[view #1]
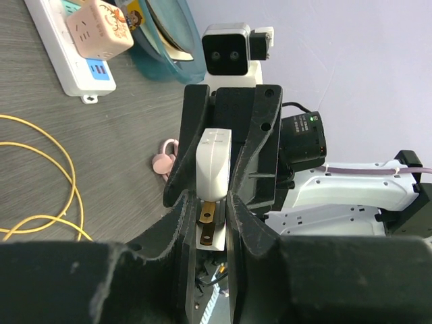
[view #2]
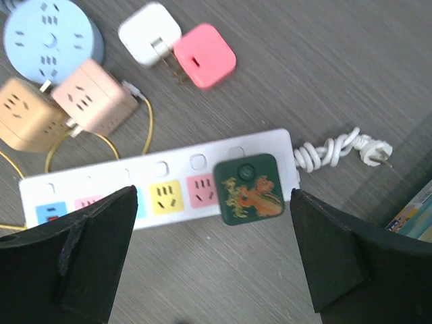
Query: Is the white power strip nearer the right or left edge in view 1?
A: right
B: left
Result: B: left
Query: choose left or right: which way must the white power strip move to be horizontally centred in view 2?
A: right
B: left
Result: A: right
